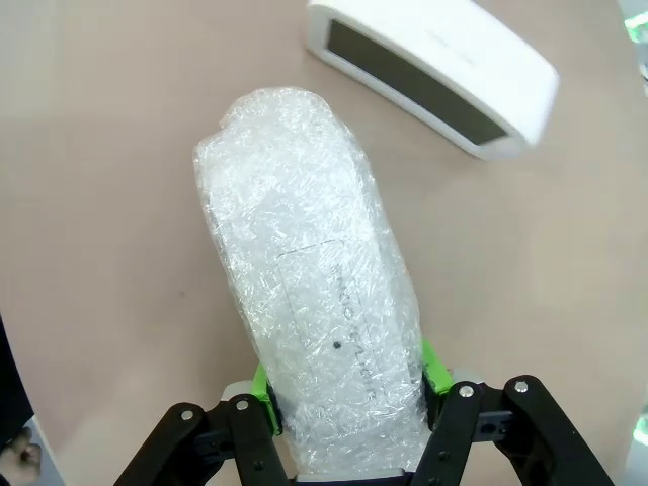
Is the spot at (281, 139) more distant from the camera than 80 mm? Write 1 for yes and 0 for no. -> 1
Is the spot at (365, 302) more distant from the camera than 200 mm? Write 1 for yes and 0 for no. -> 0
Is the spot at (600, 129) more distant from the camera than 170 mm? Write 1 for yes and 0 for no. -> 1
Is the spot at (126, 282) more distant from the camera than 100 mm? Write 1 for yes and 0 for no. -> 1
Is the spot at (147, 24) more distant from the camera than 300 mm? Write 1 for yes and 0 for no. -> 0
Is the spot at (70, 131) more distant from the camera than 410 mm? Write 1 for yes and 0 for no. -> 0
